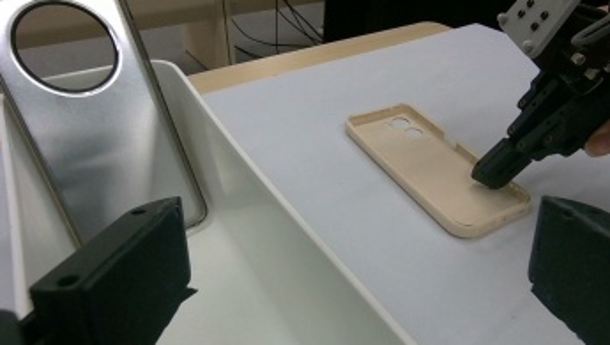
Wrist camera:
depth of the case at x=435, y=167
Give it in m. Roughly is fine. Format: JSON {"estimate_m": 0.33}
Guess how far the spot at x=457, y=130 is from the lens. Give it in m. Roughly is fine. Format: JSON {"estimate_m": 0.38}
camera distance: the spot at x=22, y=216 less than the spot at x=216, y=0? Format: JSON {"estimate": true}
